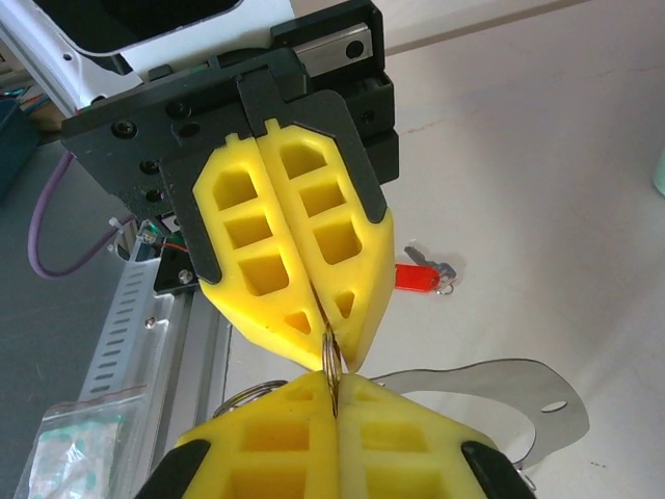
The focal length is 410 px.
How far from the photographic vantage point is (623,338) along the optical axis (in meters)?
0.26

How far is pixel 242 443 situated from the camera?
0.216 feet

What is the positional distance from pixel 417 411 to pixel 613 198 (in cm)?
34.2

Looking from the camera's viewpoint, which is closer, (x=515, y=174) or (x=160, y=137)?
(x=160, y=137)

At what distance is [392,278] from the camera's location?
110 mm

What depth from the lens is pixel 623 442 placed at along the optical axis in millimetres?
223

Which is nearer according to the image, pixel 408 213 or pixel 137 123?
pixel 137 123

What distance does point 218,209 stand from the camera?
105 mm

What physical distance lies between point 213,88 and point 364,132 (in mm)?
57

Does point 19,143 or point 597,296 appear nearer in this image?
point 597,296

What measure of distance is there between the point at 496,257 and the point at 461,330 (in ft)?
0.23

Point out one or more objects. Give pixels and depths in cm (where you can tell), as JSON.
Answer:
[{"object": "keyring", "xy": [330, 359]}, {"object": "silver tag", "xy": [509, 399], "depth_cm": 25.1}, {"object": "red key", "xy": [418, 277], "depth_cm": 32.2}]

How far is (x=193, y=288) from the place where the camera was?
0.38 meters

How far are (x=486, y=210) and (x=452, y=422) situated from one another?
1.031ft

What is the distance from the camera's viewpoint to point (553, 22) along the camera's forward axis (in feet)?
1.76

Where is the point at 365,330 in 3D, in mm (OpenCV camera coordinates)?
(8, 19, 99)

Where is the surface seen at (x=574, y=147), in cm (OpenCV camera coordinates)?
(22.8, -9.6, 37.8)

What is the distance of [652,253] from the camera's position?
0.29 m
